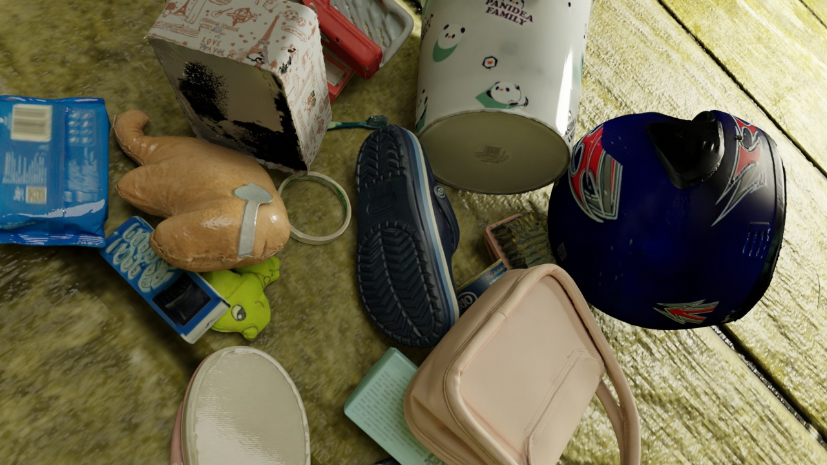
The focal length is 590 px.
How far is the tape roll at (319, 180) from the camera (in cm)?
65.6
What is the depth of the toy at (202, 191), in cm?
57.2
